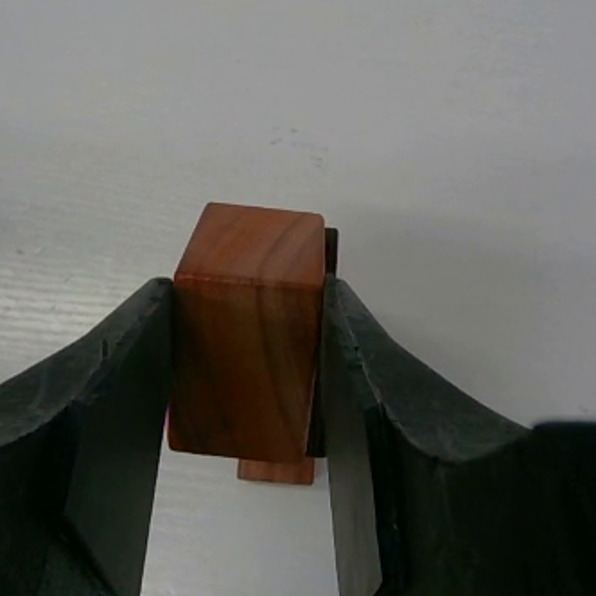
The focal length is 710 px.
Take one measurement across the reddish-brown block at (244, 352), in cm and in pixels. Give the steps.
Real span: about 5.8 cm
Edges: (234, 457), (260, 207)
Apparent span = sqrt((260 - 234)^2 + (457 - 207)^2) = 251 px
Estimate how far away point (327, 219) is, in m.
0.316
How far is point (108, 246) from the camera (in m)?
0.314
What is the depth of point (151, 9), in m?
0.351
